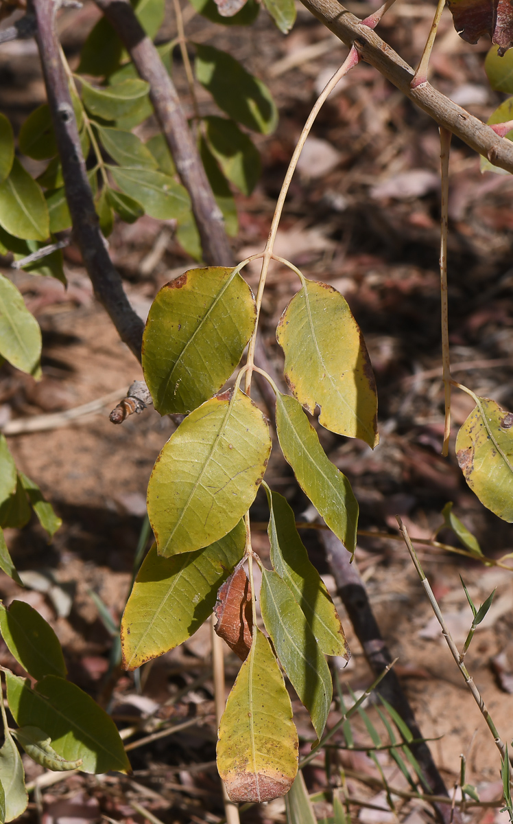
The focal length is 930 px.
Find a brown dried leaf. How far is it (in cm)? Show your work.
Position in the image: (235, 613)
Edges: (236, 567), (241, 660)
Size in pixels = √((241 - 236)² + (660 - 567)²) = 93 px
Actual size ≈ 4.1 cm
Depth = focal length · actual size / size in pixels = 930 · 4.1 / 93 = 41.0 cm
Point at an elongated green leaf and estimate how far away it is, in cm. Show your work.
Position in the image: (328, 361)
Edges: (302, 287), (372, 446)
Size in pixels = √((372 - 302)² + (446 - 287)²) = 174 px
Actual size ≈ 7.6 cm
Depth = focal length · actual size / size in pixels = 930 · 7.6 / 174 = 40.6 cm
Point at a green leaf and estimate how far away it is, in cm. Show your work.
Position in the image: (296, 647)
Edges: (263, 568), (323, 730)
Size in pixels = √((323 - 263)² + (730 - 568)²) = 173 px
Actual size ≈ 7.6 cm
Depth = focal length · actual size / size in pixels = 930 · 7.6 / 173 = 40.9 cm
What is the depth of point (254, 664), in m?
0.40
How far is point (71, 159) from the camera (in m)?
0.54
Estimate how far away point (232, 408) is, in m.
0.39
